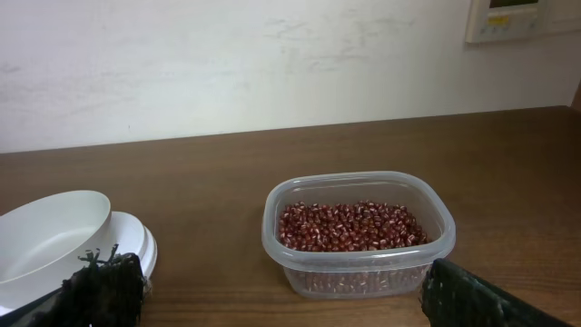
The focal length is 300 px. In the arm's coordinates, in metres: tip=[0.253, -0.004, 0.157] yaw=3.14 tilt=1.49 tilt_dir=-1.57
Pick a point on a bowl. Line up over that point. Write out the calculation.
Bowl: at (364, 273)
Going straight down, the gripper lands: below the image
Offset right in the image ≈ 0.049 m
Offset up in the image ≈ 0.096 m
Image right, in the arm's axes = (cos(yaw), sin(yaw)) = (cos(3.14), sin(3.14)) = (-1.000, 0.002)
Image up, in the arm's axes = (-sin(yaw), cos(yaw)) = (-0.002, -1.000)
Move = offset right · image right + offset up · image up = 0.049 · (-1.000, 0.002) + 0.096 · (-0.002, -1.000) = (-0.049, -0.096) m
Target = tip + move = (0.253, -0.004) + (-0.049, -0.096) = (0.204, -0.100) m
Length of the move = √((-0.049)² + (-0.096)²) = 0.108 m
Lined up already (within 0.02 m)? 0.108 ≥ 0.02, so no
